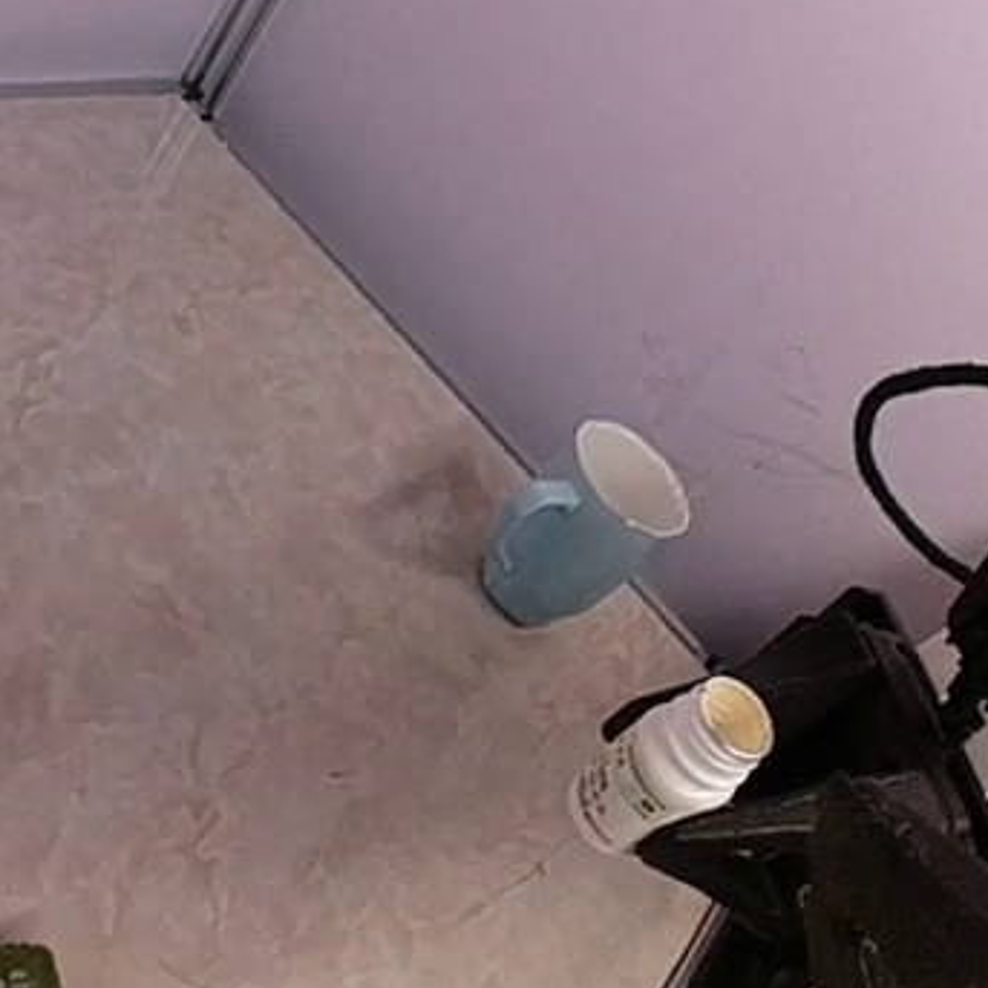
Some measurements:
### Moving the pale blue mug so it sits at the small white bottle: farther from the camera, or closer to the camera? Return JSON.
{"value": "closer"}

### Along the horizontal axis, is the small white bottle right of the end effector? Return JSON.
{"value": true}

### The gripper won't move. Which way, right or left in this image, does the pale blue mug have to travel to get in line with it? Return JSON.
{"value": "left"}

